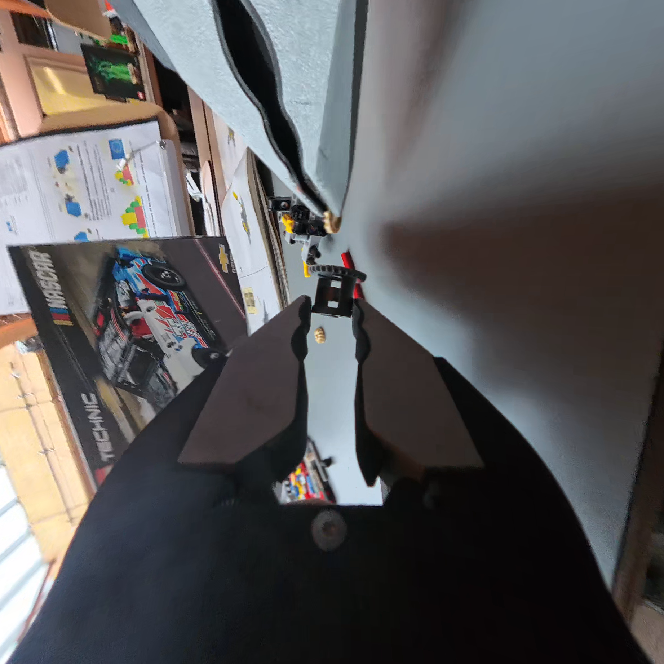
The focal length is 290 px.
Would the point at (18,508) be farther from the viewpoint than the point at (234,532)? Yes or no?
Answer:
yes
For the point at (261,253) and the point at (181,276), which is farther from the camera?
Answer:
the point at (181,276)
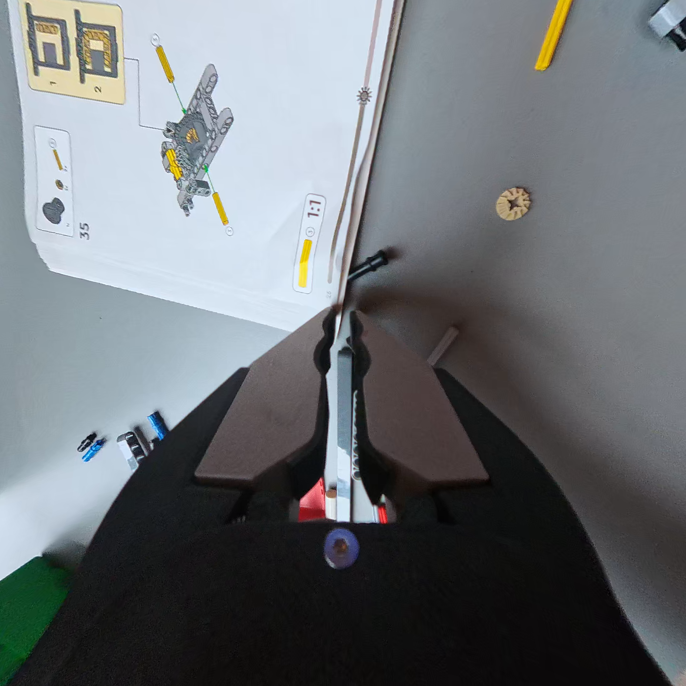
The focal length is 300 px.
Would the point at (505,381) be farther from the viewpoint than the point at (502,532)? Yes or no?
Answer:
yes
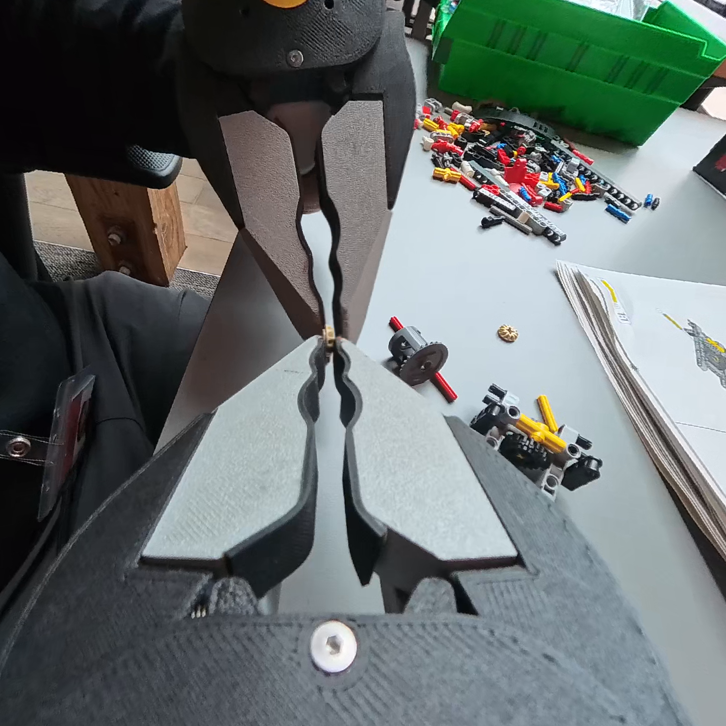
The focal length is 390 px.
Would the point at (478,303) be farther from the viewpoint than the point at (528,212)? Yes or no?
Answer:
no
